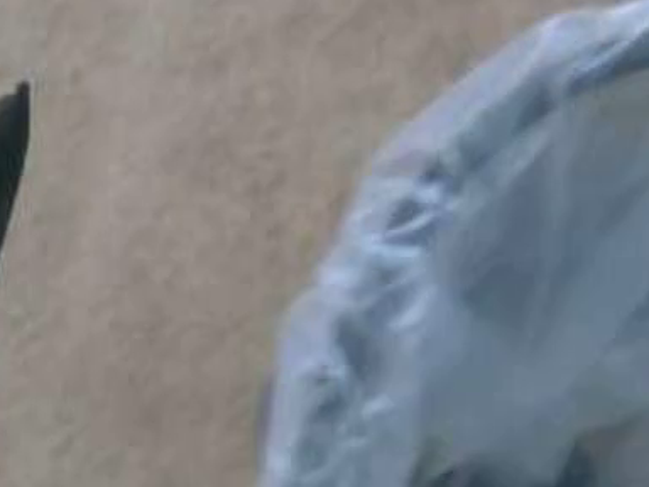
**Question:** Quick one: depth of pixel (347,80) in cm?
**Answer:** 50.6 cm

**Question:** Find the depth of pixel (250,401). In cm, please.
**Answer:** 44.0 cm

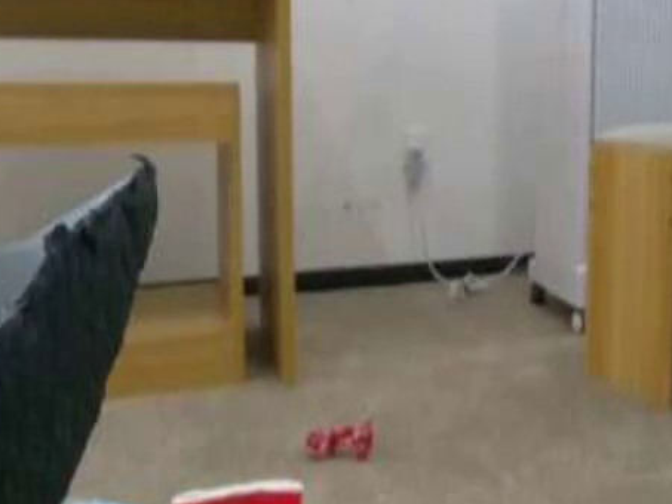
**Question:** Quick one: depth of pixel (27,45) in cm?
**Answer:** 196.8 cm

**Question:** Find the depth of pixel (497,377). In cm, please.
**Answer:** 155.9 cm

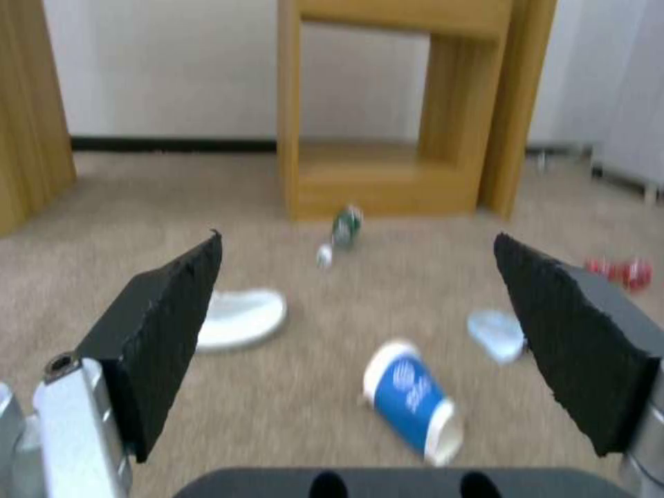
**Question:** Quick one: depth of pixel (223,430) in cm?
**Answer:** 42.5 cm

**Question:** Find the depth of pixel (382,319). In cm, please.
**Answer:** 61.7 cm

